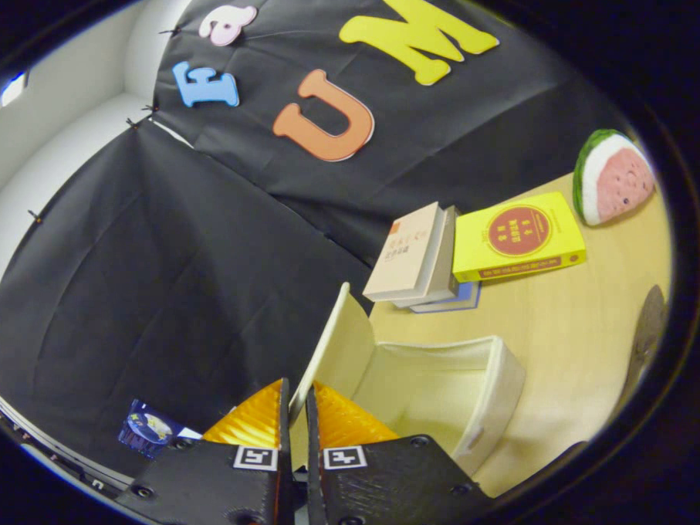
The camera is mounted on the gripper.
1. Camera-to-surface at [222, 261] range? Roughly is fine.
Approximately 925 mm.
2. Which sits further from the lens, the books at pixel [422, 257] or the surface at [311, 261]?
It would be the surface at [311, 261].
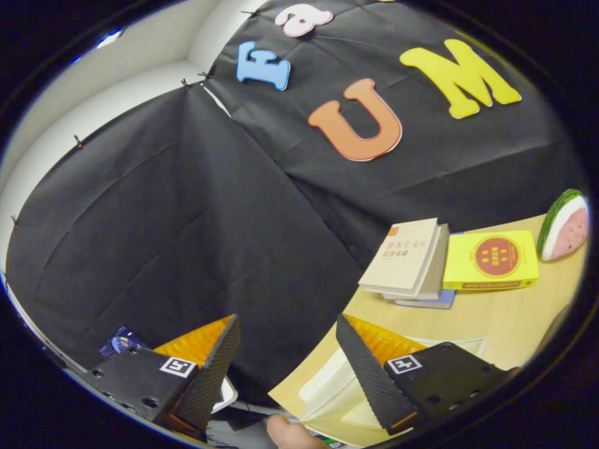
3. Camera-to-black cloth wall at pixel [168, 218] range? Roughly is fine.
Approximately 773 mm.
